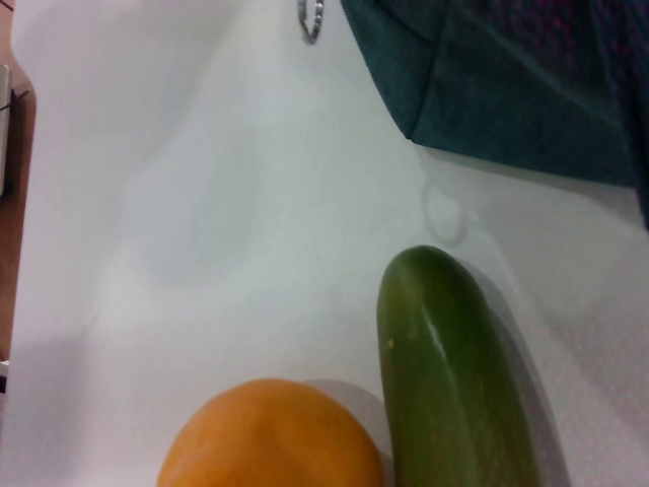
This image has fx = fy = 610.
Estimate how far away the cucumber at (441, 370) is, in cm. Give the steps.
True span ≈ 4.2 cm
Endpoints: (382, 379), (506, 362)
Apparent span = √((506 - 382)² + (379 - 362)²) = 125 px
Distance = focal length × true span / apparent span = 610 × 4.2 / 125 = 20.5 cm
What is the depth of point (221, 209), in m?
0.28
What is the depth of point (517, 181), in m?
0.24
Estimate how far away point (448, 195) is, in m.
0.25
